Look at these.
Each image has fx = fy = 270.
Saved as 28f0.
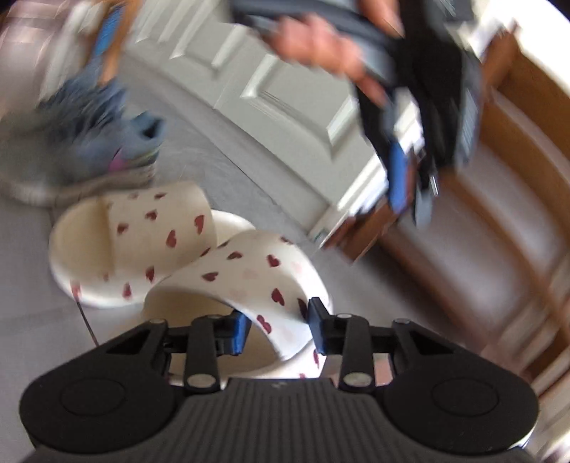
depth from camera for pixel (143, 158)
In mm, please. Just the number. 275
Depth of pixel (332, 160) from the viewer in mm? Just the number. 456
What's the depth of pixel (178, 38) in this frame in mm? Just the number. 643
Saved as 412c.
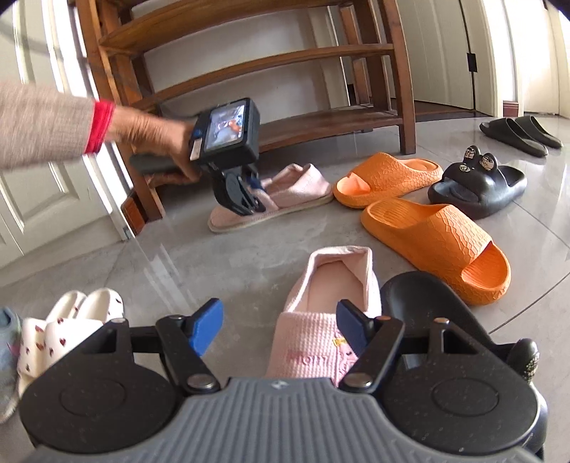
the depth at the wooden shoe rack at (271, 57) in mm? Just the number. 451
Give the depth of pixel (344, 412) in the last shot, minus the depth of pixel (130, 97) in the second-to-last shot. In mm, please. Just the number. -574
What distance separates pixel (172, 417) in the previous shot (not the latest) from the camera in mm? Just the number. 45
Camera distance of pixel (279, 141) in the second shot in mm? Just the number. 558
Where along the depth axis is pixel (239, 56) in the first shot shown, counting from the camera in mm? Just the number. 527
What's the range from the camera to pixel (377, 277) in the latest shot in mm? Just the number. 315
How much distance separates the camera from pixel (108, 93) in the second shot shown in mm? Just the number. 417
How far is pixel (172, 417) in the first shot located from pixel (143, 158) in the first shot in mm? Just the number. 302
